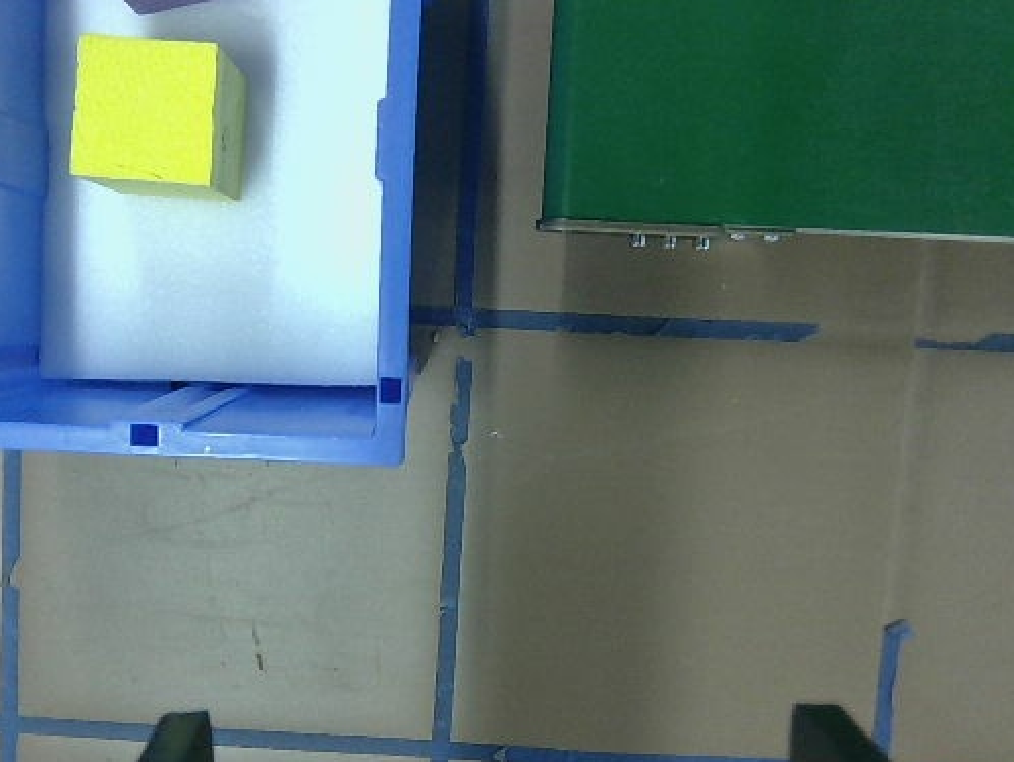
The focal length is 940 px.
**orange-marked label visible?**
No.

**At which pixel can you see the yellow cube, and how far away, in millimetres?**
[155, 117], 396 millimeters

